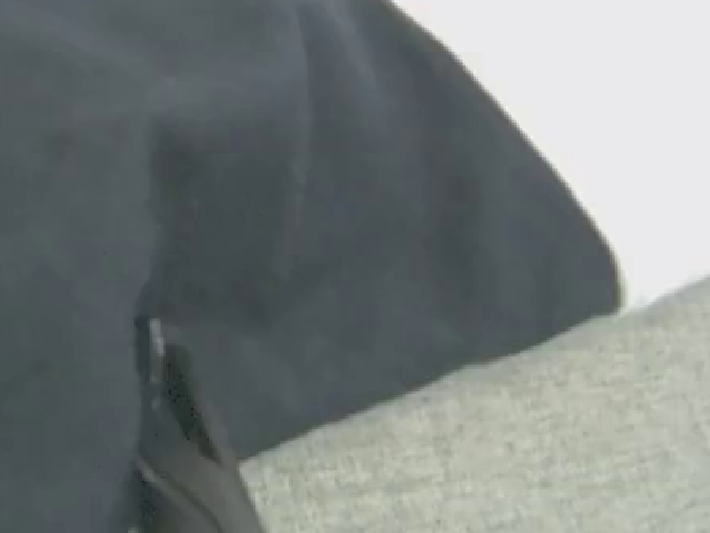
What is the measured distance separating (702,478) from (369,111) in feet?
0.328

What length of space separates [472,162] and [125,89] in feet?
0.249

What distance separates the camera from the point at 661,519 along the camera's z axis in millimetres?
169

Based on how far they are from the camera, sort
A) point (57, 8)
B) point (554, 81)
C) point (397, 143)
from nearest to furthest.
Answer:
point (57, 8), point (397, 143), point (554, 81)

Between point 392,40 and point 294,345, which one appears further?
point 392,40

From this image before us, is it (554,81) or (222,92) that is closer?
(222,92)

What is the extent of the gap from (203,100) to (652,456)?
4.44 inches

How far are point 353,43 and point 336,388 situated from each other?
7.0 cm

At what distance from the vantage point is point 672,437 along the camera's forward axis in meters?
0.181

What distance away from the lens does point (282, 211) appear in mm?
139

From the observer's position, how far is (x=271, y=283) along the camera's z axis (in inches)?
5.41

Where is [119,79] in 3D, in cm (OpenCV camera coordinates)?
(-3.9, -3.2, 12.8)

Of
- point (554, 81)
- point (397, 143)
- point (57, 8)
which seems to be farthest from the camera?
point (554, 81)

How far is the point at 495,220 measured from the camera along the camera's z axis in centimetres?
17.3

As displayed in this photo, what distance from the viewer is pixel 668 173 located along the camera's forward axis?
0.214 metres

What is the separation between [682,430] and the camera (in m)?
0.184

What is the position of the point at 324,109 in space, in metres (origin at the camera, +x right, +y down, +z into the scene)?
(-0.006, -0.030, 0.154)

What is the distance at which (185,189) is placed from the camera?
127mm

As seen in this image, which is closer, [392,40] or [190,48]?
[190,48]

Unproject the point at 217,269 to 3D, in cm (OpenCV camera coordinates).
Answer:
(-2.2, 0.0, 13.0)

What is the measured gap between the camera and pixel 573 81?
213 millimetres

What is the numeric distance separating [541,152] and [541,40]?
3.9 centimetres
